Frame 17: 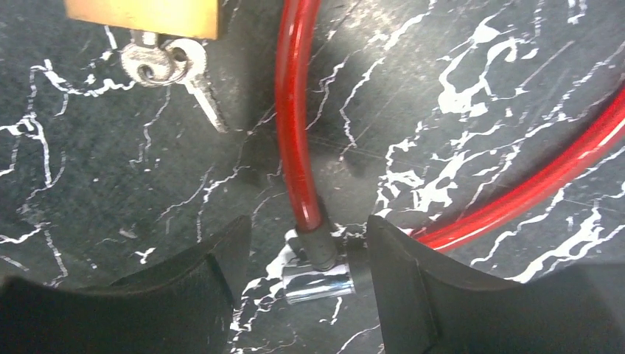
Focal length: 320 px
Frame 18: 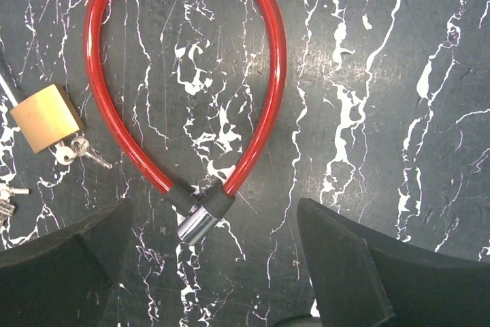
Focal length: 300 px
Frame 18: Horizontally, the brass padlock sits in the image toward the left.
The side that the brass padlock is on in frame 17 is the left.
